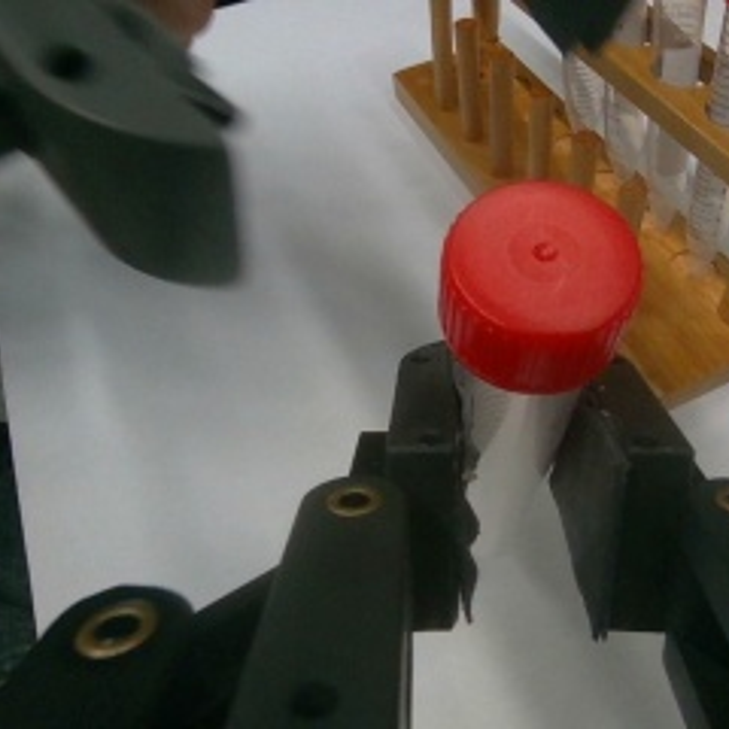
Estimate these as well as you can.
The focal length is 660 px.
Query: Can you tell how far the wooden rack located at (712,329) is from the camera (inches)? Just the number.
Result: 9.8
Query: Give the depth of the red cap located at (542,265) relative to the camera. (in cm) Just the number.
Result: 5.5
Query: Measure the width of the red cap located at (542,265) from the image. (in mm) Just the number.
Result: 16
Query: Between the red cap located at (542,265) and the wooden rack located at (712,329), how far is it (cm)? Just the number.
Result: 21.6
